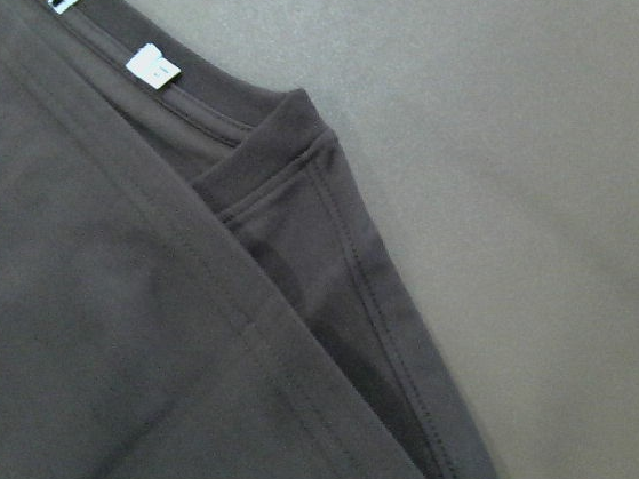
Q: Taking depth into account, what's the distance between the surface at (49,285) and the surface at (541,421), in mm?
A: About 174 millimeters.
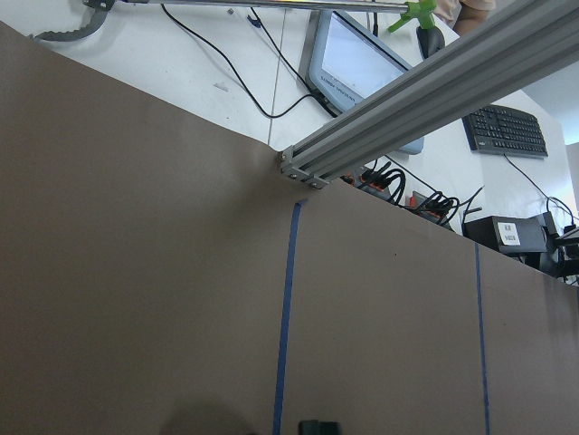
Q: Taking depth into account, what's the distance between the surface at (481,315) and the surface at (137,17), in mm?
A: About 707 millimeters.
